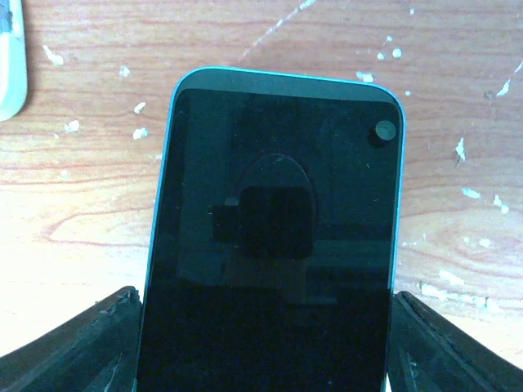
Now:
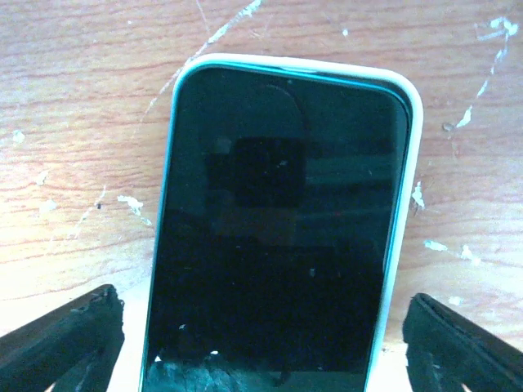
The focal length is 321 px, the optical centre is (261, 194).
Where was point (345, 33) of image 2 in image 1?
[412, 12]
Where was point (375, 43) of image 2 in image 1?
[435, 22]
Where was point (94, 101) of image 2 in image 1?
[195, 46]
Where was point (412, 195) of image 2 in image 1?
[455, 149]
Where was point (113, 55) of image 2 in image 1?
[217, 10]
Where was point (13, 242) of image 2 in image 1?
[103, 161]
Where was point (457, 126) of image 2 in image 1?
[497, 95]
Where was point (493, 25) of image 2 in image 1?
out of view
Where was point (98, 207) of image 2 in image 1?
hidden
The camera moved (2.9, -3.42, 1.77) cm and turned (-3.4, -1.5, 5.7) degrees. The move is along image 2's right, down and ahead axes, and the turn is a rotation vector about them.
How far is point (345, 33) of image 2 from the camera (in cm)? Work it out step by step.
Match in image 1: (412, 12)
Lens distortion: small
Corrected for the turn = (412, 12) rotated by (3.4, 1.5, -5.7) degrees = (408, -32)
Disparity in y = -32 - 33 = -65 px
Pixels from centre = -32 - 194 = -226 px
Depth = (focal length * move down - pixels from centre * move ahead) / disparity = (321 * (-3.42) - (-226) * 1.77) / (-65) = (-1097.82 - (-400.02)) / (-65) = -697.8 / (-65) = 10.7 cm
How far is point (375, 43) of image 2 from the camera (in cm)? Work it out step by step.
Match in image 1: (435, 22)
Lens distortion: small
Corrected for the turn = (435, 22) rotated by (3.4, 1.5, -5.7) degrees = (433, -24)
Disparity in y = -24 - 43 = -67 px
Pixels from centre = -24 - 194 = -218 px
Depth = (focal length * move down - pixels from centre * move ahead) / disparity = (321 * (-3.42) - (-218) * 1.77) / (-67) = (-1097.82 - (-385.86)) / (-67) = -711.96 / (-67) = 10.6 cm
